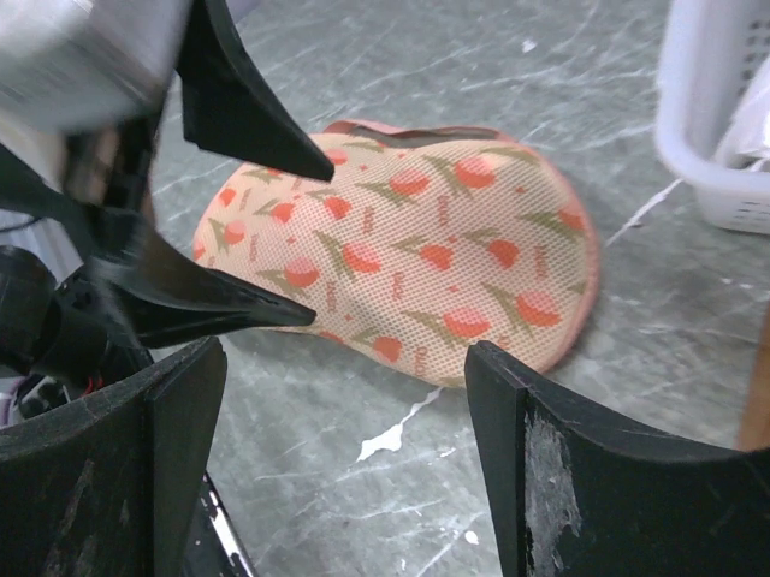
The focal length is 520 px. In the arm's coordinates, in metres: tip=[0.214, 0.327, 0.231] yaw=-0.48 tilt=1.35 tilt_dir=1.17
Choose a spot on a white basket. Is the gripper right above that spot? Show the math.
White basket: pixel (724, 33)
Going straight down, the gripper lands at: (474, 460)
Gap right in the image ≈ 0.196 m
Gap up in the image ≈ 0.249 m
Image right, in the arm's axes = (cos(yaw), sin(yaw)) = (cos(-0.48), sin(-0.48)) = (0.887, -0.462)
Image up, in the arm's axes = (-sin(yaw), cos(yaw)) = (0.462, 0.887)
Move = gap right × image right + gap up × image up = 0.196 × (0.887, -0.462) + 0.249 × (0.462, 0.887) = (0.289, 0.130) m
New position = tip + move = (0.214, 0.327) + (0.289, 0.130) = (0.503, 0.457) m
Length of the move = √(0.289² + 0.130²) = 0.317 m
Lined up (within 0.02 m)? 0.317 ≥ 0.02, so no
